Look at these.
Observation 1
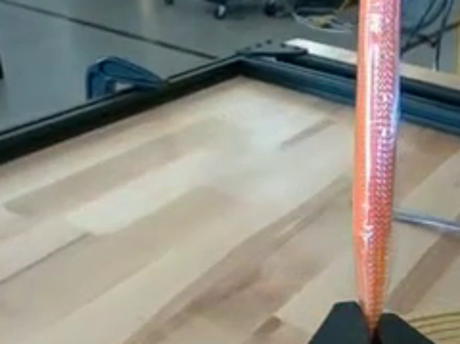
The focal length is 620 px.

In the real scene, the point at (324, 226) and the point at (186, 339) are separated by 168 mm, point to point.
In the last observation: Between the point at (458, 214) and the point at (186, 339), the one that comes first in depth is the point at (186, 339).
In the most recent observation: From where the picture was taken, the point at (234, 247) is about 450 mm away.
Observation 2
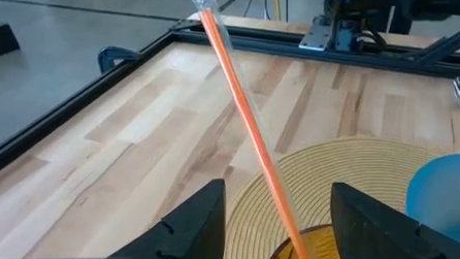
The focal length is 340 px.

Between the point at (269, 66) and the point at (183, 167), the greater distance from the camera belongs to the point at (269, 66).
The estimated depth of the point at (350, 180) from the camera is 438 mm.
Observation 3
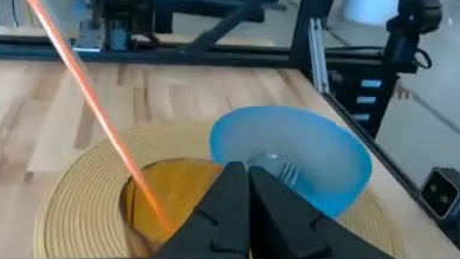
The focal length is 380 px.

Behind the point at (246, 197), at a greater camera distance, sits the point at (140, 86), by 645 mm.
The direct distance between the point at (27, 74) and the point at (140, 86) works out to 234 mm.
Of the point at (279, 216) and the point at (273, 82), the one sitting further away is the point at (273, 82).
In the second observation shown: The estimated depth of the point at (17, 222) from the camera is 403 mm.
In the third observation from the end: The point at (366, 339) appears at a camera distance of 89 mm.
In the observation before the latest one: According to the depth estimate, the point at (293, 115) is 571 mm from the camera.
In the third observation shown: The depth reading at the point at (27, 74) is 745 mm.
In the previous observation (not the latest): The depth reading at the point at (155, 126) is 554 mm.
